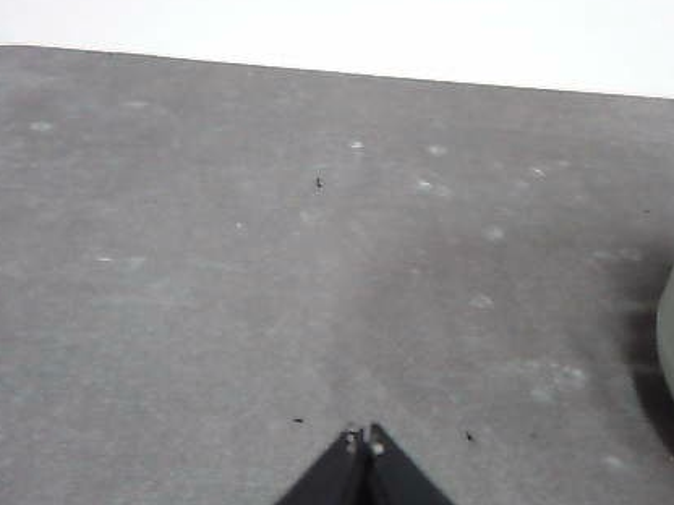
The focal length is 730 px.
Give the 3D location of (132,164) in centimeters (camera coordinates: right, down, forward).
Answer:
(-14.2, -6.1, 52.3)

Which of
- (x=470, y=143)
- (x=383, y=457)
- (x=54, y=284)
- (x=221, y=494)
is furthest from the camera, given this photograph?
(x=470, y=143)

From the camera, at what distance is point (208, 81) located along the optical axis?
2.306 ft

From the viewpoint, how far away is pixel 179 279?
0.40 m

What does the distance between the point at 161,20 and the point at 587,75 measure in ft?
1.42

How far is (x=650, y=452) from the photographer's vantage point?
304 millimetres

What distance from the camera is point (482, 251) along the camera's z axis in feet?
1.48

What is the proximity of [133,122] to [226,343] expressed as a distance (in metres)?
0.30

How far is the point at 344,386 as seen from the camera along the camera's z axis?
0.33m

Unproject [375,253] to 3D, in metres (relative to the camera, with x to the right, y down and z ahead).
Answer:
(0.023, 0.001, 0.439)

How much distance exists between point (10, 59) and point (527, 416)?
604 mm

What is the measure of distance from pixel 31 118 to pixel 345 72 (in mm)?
315

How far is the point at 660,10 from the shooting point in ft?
2.42

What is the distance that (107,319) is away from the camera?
360 millimetres

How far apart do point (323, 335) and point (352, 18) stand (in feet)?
1.52

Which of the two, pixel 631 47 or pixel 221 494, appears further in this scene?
pixel 631 47

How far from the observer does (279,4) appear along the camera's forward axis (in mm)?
729

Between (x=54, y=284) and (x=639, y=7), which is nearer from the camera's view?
(x=54, y=284)

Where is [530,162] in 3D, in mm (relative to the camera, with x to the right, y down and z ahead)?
(154, -72, 587)

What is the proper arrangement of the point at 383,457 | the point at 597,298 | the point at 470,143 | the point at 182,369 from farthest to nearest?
the point at 470,143 > the point at 597,298 > the point at 182,369 > the point at 383,457

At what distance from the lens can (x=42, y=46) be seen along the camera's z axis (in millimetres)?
744

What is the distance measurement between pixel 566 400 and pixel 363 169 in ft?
0.88

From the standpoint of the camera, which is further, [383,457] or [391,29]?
[391,29]
